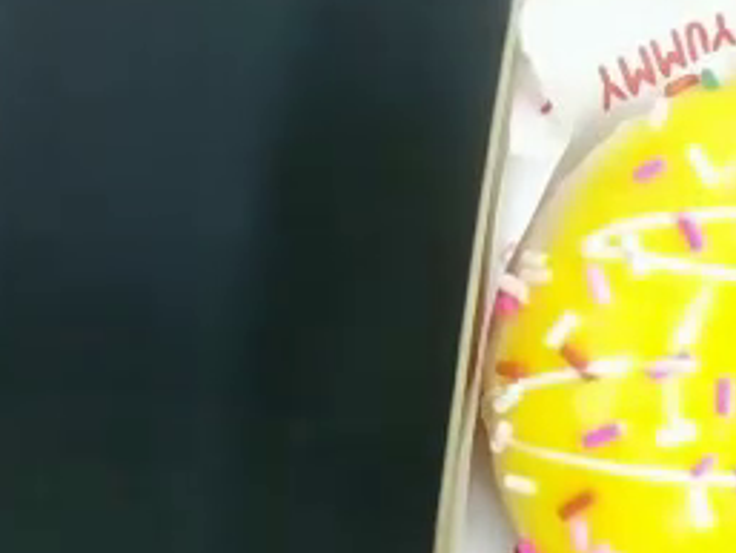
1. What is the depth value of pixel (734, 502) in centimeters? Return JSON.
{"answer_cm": 12.4}
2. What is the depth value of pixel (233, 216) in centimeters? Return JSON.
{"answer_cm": 24.4}
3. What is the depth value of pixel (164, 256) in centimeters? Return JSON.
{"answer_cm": 24.1}
